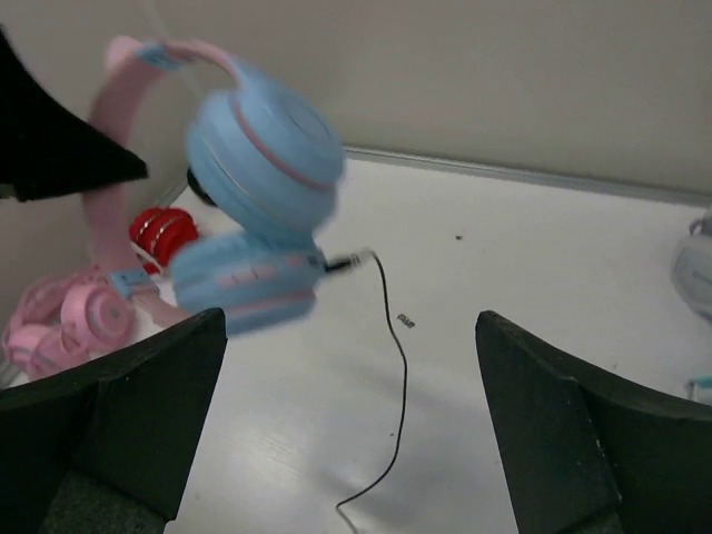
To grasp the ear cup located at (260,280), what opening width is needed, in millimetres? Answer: 54 mm.
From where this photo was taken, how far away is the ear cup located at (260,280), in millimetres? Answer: 237 mm.
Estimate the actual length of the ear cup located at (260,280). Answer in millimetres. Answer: 86 mm.
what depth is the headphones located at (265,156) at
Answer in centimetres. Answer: 22.2 cm.
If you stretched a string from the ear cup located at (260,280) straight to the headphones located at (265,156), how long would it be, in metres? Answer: 0.066 m.
